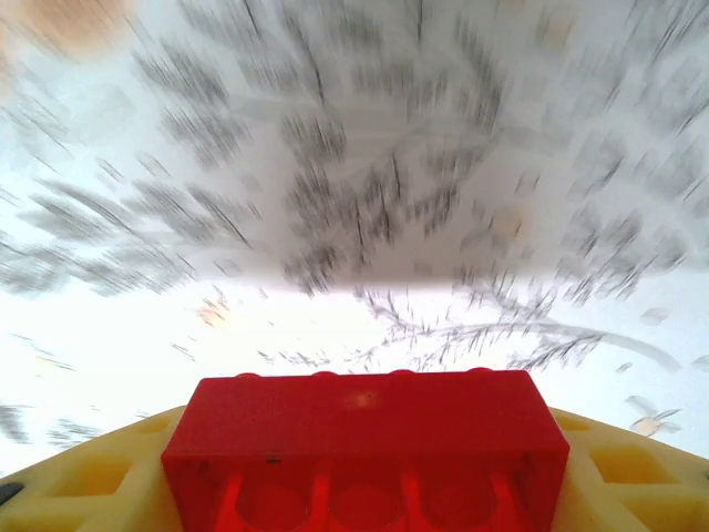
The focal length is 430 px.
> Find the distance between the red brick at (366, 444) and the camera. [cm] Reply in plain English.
The camera is separated from the red brick at (366, 444) by 6.4 centimeters.
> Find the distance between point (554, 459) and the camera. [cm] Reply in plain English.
The camera is separated from point (554, 459) by 6.5 centimeters.
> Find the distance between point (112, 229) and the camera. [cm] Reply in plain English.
The camera is separated from point (112, 229) by 13.3 centimeters.
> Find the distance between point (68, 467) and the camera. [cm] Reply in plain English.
The camera is separated from point (68, 467) by 6.6 centimeters.
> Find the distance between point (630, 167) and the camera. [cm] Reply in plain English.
The camera is separated from point (630, 167) by 12.6 centimeters.
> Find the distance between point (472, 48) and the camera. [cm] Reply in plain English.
The camera is separated from point (472, 48) by 11.9 centimeters.
